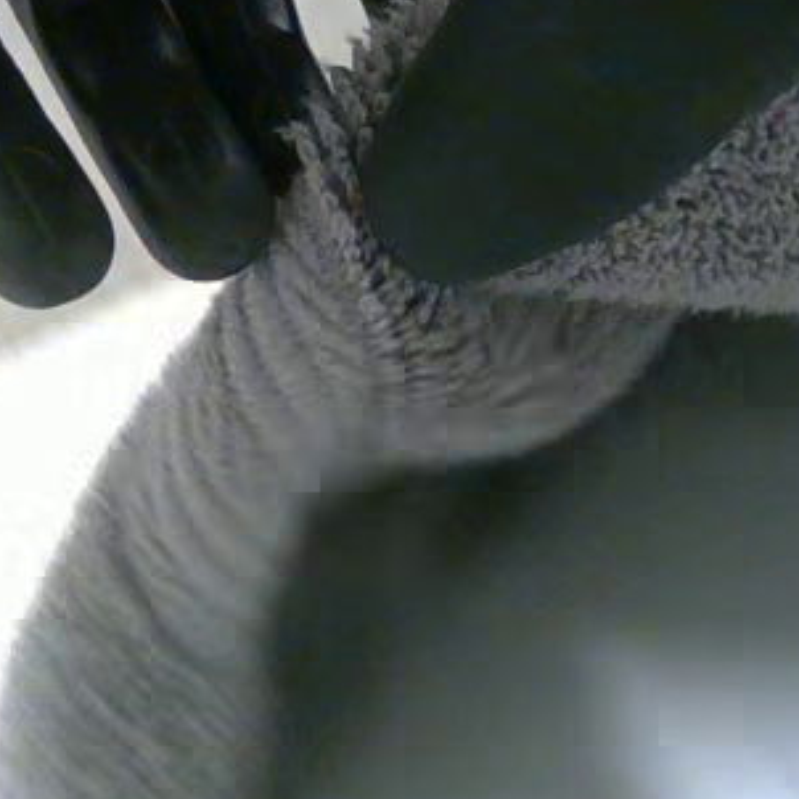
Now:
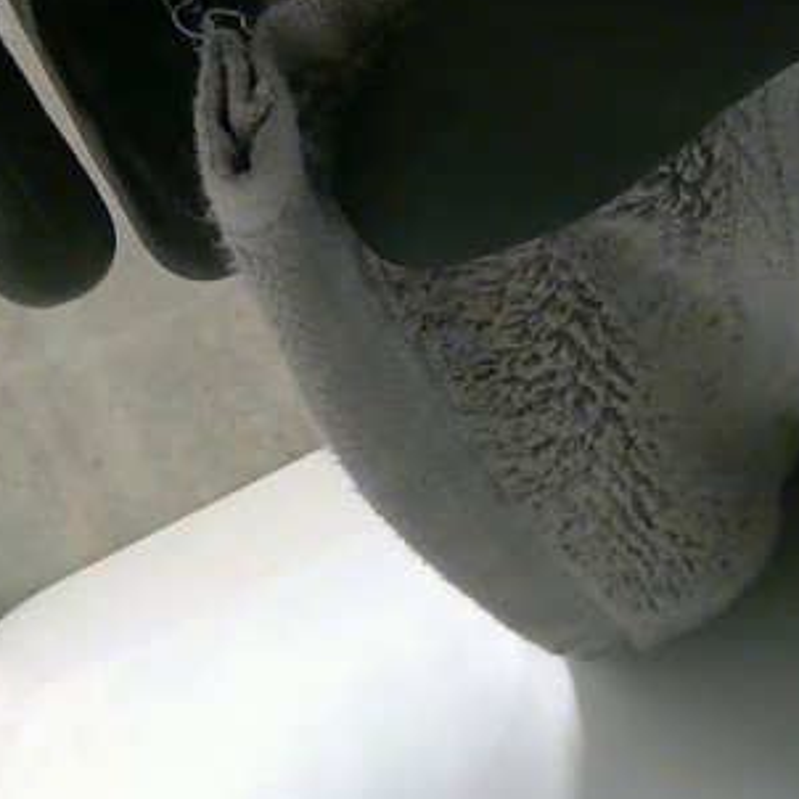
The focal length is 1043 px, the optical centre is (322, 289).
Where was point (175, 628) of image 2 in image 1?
out of view
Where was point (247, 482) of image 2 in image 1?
out of view
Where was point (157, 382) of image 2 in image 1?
out of view
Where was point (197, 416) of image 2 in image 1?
out of view
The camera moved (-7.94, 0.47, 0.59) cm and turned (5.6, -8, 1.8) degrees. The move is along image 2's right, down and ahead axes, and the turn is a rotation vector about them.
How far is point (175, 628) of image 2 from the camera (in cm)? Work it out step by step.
In image 1: out of view, so can't triangulate
Depth by eye ≈ 50.6 cm
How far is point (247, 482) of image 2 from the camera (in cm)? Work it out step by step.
In image 1: out of view, so can't triangulate
Depth by eye ≈ 65.6 cm
